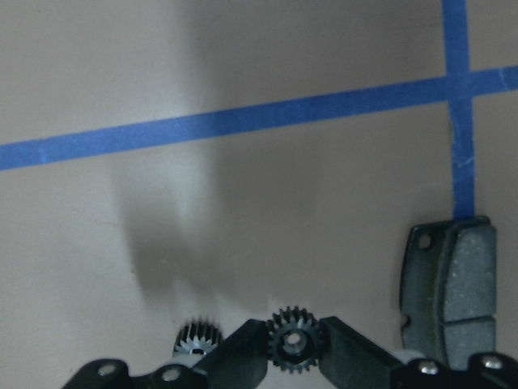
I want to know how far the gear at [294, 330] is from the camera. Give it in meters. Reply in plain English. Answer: 0.134 meters, roughly.
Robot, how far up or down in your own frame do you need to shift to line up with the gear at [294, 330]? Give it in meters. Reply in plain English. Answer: I'd say 0.012 meters up.
